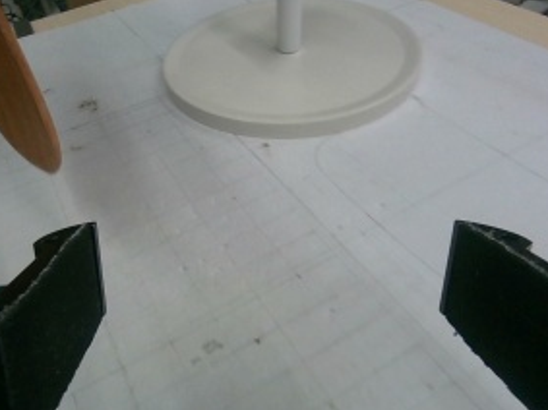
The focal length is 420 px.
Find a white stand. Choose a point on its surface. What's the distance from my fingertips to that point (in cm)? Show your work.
Where the fingertips would meet: at (261, 252), depth: about 11.2 cm
White stand: at (299, 76), depth: about 31.6 cm
Ahead = object depth - fingertip depth = 31.6 - 11.2 = 20.4 cm
Right of the fingertips: about 4.4 cm
Down from the fingertips: about -12.0 cm
Total distance = sqrt(ahead^2 + right^2 + down^2) = sqrt(20.4^2 + 4.4^2 + (-12.0)^2) = 24.1 cm
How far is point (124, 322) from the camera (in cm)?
20.6
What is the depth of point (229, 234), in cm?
23.6
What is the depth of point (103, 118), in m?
0.326
